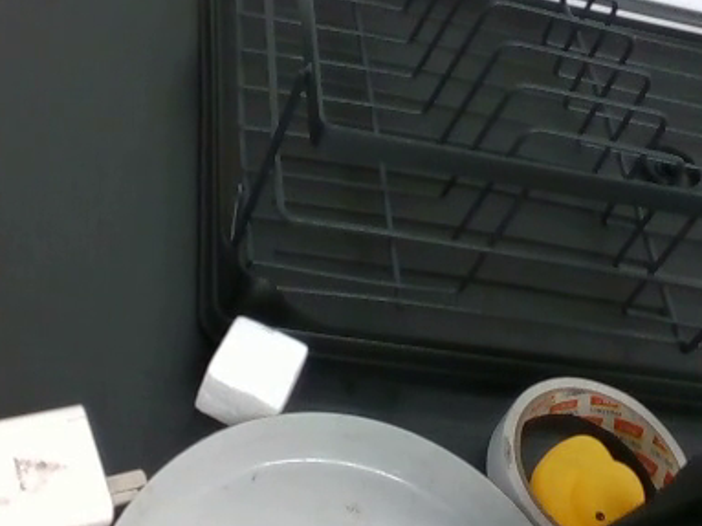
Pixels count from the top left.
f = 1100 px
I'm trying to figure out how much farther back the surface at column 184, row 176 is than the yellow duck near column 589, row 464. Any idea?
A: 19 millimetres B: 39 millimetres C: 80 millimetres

C

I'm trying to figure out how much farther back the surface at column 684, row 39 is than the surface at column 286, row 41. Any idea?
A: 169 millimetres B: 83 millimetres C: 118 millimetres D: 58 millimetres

A

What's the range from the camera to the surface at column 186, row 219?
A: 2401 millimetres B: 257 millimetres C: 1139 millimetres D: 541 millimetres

D

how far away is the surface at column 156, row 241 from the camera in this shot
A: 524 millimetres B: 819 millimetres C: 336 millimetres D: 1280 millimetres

A

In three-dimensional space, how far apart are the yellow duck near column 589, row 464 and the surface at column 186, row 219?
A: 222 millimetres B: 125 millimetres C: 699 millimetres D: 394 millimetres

A

